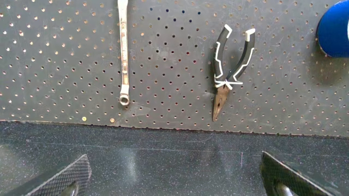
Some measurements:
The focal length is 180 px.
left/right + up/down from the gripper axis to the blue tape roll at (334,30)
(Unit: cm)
23.4cm to the right; 4.8cm up
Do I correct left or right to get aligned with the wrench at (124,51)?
Left
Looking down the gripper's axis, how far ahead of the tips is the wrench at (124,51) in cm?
Around 21.5cm
